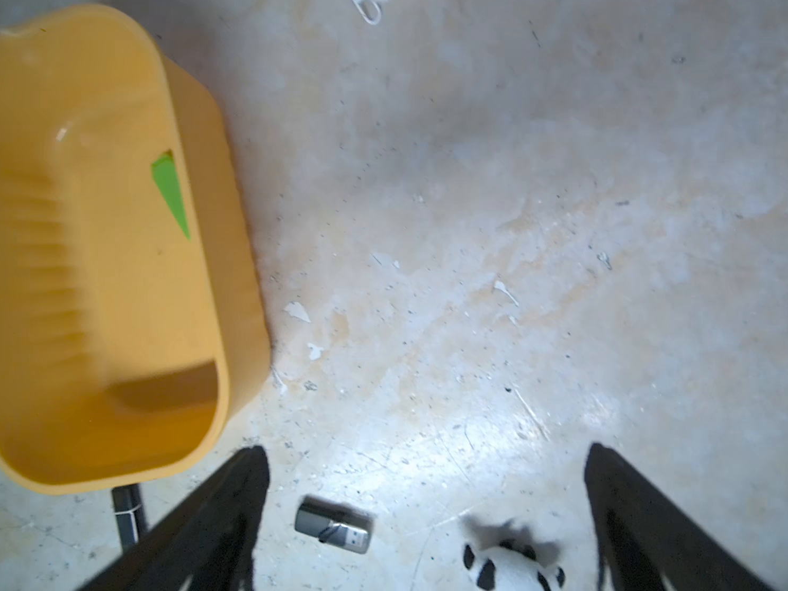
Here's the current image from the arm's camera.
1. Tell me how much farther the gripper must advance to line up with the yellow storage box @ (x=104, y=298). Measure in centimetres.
The yellow storage box @ (x=104, y=298): 16.7 centimetres.
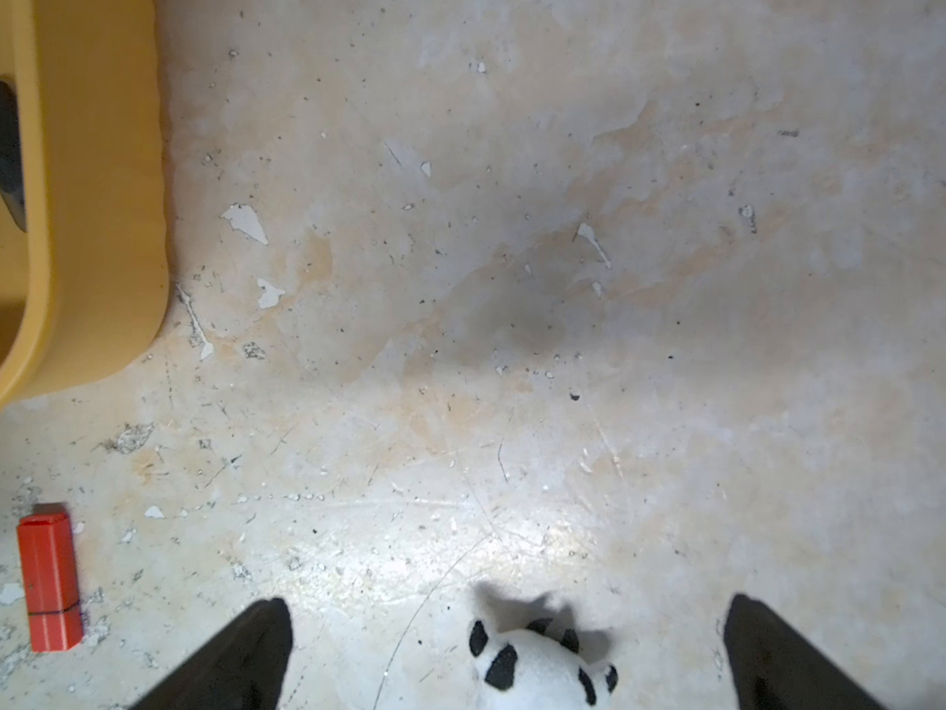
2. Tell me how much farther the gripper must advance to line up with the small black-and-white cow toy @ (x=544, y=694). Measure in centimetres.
The small black-and-white cow toy @ (x=544, y=694): 4.4 centimetres.
